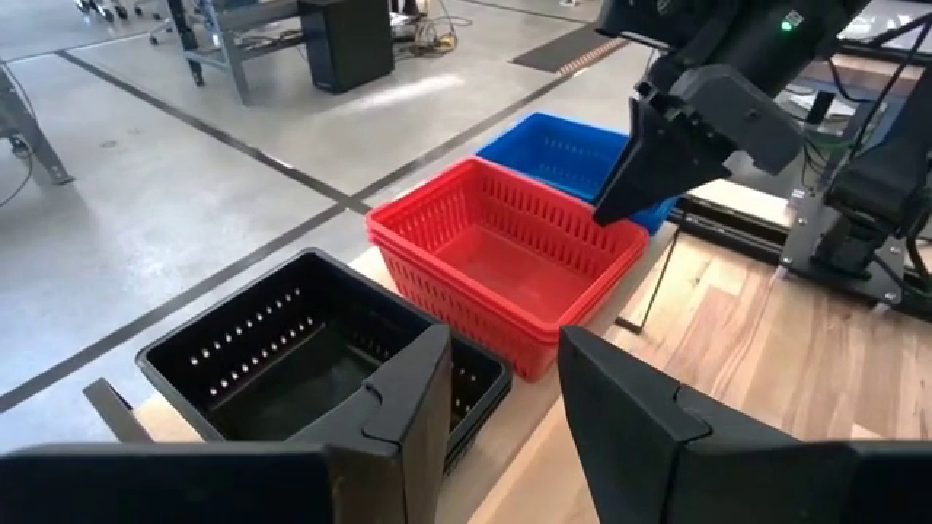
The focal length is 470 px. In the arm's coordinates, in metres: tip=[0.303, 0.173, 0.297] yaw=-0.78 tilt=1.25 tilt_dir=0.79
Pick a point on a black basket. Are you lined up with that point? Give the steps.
Black basket: at (291, 357)
Where the gripper would land if lowered straight down: below the picture
Gap right in the picture ≈ -0.124 m
Gap up in the picture ≈ 0.127 m
Picture right, in the arm's axes = (cos(yaw), sin(yaw)) = (cos(-0.78), sin(-0.78)) = (0.711, -0.703)
Picture up, in the arm's axes = (-sin(yaw), cos(yaw)) = (0.703, 0.711)
Move = gap right · picture right + gap up · picture up = -0.124 · (0.711, -0.703) + 0.127 · (0.703, 0.711) = (0.001, 0.177) m
Goal = tip + move = (0.303, 0.173) + (0.001, 0.177) = (0.304, 0.350) m
Distance to move = √(0.001² + 0.177²) = 0.177 m
Lined up (within 0.02 m)? 0.177 ≥ 0.02, so no
